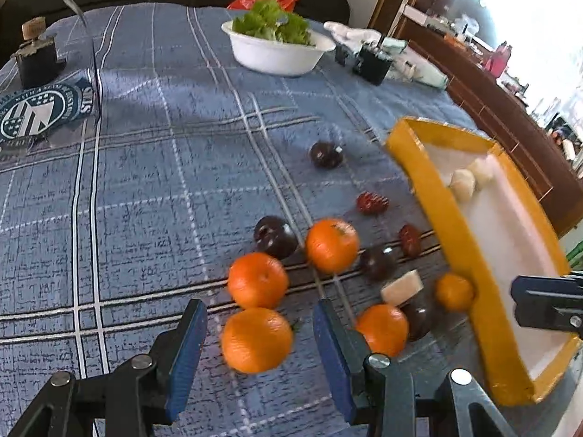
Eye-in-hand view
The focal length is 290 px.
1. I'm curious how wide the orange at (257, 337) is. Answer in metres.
0.04m or so.
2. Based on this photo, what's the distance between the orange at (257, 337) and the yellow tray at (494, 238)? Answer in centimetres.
Around 31cm, point to point.
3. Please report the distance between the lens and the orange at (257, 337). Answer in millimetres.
That's 131mm.
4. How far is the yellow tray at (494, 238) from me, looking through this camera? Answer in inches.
It's 10in away.
